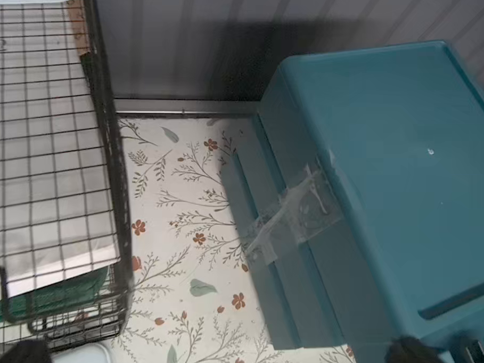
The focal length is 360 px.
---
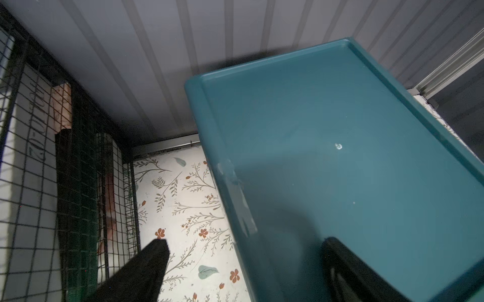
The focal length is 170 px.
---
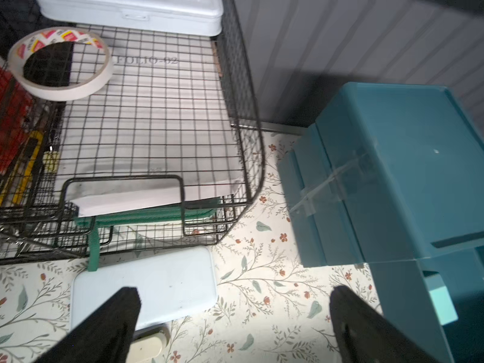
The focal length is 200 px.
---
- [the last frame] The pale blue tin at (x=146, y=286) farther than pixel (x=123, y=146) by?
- 11.8 centimetres
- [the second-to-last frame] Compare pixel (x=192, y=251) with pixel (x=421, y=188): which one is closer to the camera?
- pixel (x=421, y=188)
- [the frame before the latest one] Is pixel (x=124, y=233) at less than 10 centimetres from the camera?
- no
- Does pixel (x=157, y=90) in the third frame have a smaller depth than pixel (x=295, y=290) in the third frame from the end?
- yes
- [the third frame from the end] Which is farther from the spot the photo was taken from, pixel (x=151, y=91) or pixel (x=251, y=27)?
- pixel (x=151, y=91)
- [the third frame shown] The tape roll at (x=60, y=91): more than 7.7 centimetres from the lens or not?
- yes
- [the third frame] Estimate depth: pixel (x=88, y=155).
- 16.9 centimetres
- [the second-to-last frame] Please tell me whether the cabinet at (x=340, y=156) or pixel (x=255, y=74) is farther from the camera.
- pixel (x=255, y=74)
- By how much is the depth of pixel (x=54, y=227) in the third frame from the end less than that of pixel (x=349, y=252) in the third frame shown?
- 7.5 centimetres
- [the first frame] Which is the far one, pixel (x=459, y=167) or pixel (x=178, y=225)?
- pixel (x=178, y=225)
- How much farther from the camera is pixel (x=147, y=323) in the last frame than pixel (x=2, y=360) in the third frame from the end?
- 20.1 centimetres
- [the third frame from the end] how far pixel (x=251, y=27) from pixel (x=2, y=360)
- 42.7 centimetres
